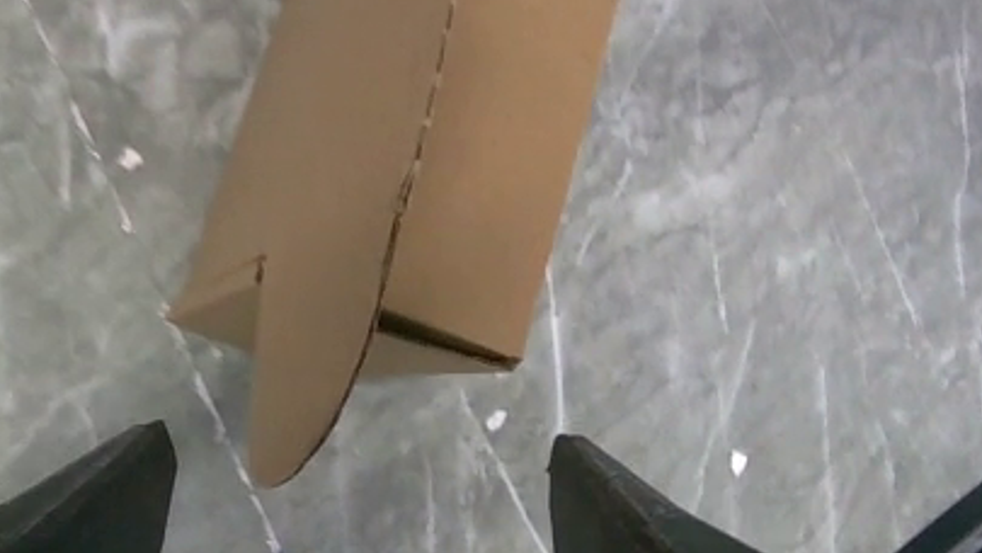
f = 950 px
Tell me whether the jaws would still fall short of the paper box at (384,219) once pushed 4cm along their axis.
no
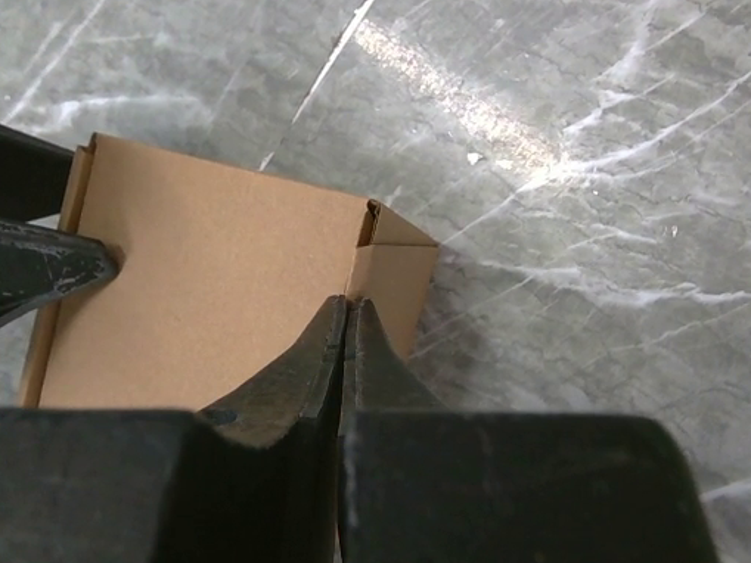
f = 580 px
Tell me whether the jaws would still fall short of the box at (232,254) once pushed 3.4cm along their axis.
no
